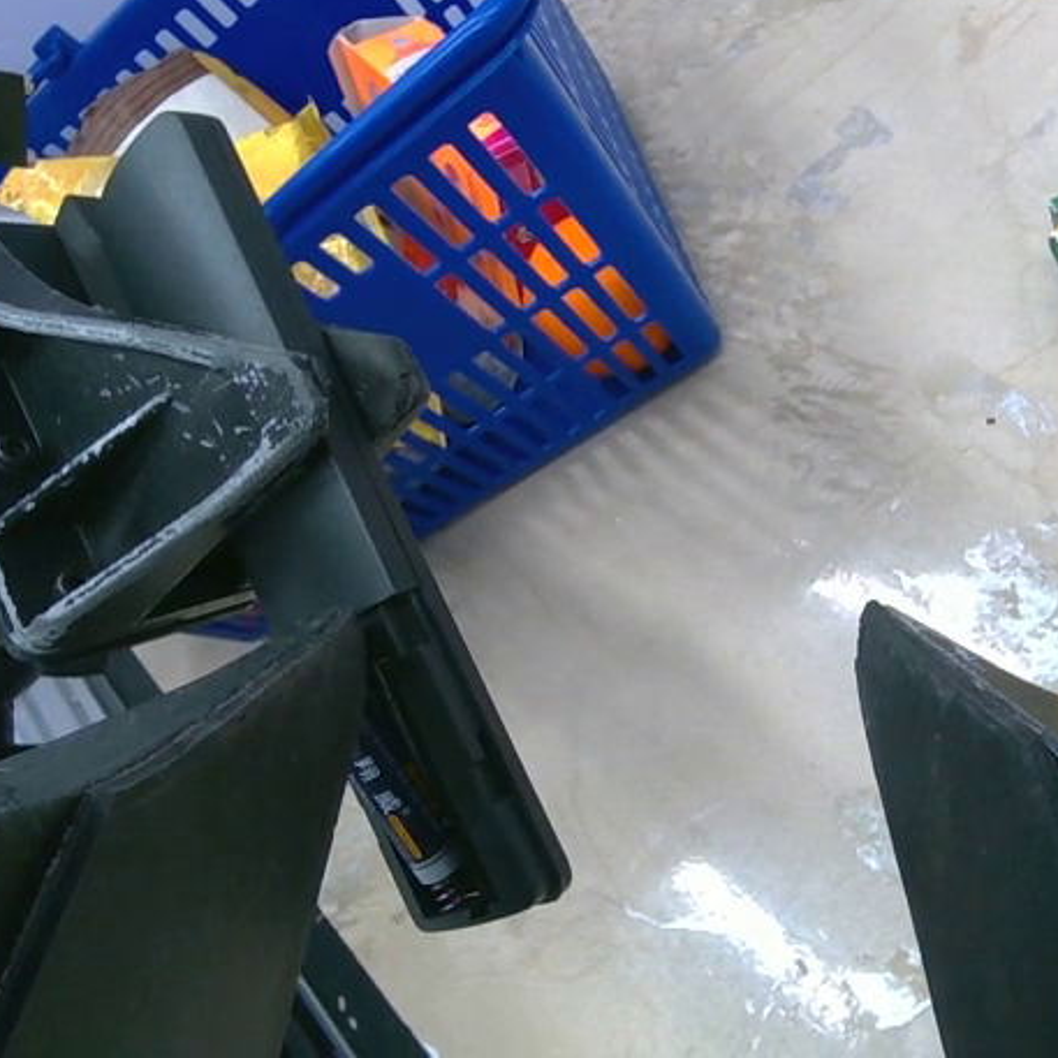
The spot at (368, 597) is 23.1 cm above the floor.
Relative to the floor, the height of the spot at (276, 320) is 25.4 cm.
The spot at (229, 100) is 16.0 cm above the floor.
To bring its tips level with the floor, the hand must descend 20.8 cm.
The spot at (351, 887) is 0.0 cm above the floor.
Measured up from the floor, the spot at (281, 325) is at 25.3 cm.
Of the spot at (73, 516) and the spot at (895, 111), the spot at (895, 111) is lower.
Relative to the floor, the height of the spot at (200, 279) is 26.1 cm.
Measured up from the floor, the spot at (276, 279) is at 25.5 cm.
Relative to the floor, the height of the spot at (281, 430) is 25.3 cm.
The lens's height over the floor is 32.9 cm.
